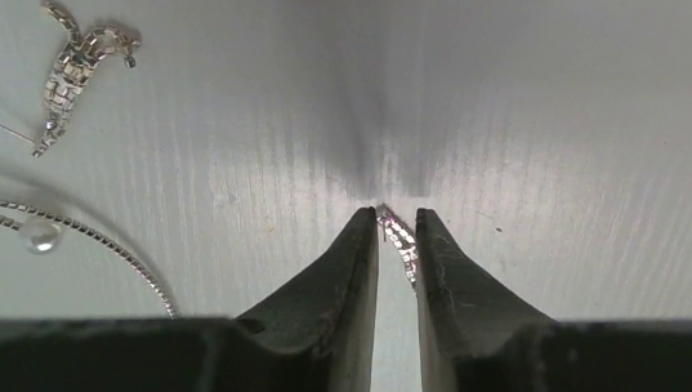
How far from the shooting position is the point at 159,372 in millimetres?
34

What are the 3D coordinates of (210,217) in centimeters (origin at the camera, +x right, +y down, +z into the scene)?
(-3.8, 0.6, 16.3)

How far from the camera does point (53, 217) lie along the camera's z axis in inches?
6.48

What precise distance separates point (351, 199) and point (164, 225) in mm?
54

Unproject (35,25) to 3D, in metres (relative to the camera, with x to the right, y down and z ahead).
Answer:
(-0.073, -0.040, 0.134)

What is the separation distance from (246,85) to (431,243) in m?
0.062

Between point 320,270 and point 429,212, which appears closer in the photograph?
point 320,270

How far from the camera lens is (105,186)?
0.159 meters

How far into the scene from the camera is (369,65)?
13.6cm

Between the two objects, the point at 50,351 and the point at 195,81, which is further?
the point at 195,81

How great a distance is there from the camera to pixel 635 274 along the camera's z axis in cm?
17.0

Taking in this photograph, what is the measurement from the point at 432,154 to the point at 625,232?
2.61 inches

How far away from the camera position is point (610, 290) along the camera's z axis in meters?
0.174

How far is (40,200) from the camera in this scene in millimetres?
162

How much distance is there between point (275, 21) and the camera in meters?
0.131

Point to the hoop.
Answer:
[45, 227]

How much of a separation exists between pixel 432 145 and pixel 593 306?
0.083 meters

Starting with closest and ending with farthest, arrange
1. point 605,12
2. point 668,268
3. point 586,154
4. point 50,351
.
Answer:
point 50,351 < point 605,12 < point 586,154 < point 668,268
